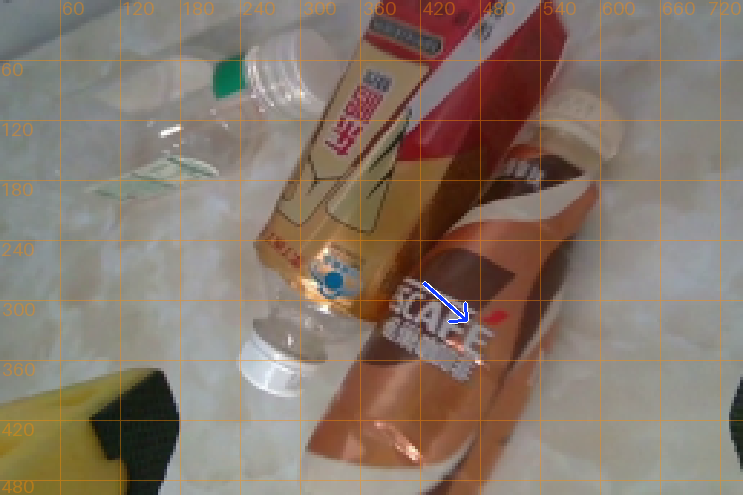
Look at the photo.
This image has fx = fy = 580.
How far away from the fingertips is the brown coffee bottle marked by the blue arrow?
about 3.3 inches
